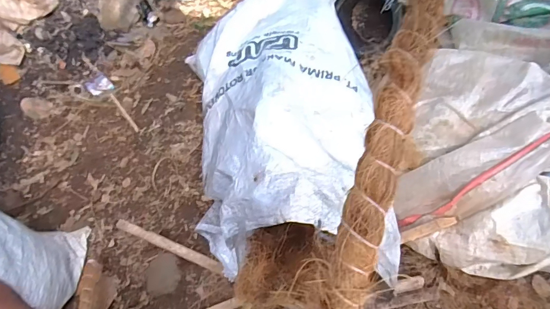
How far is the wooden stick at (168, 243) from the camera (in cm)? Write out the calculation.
Opposite edges: (116, 222), (222, 269)
True size ≈ 25.5 cm
Size in the image = sqrt((222 - 116)^2 + (269 - 222)^2) = 116 px
Focal length ≈ 390 px
Depth = focal length * true size / size in the image = 390 * 25.5 / 116 = 85.7 cm
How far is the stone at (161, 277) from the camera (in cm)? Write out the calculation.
Opposite edges: (163, 252), (163, 295)
True size ≈ 9.0 cm
Size in the image = 295 - 252 = 43 px
Depth = focal length * true size / size in the image = 390 * 9.0 / 43 = 81.6 cm
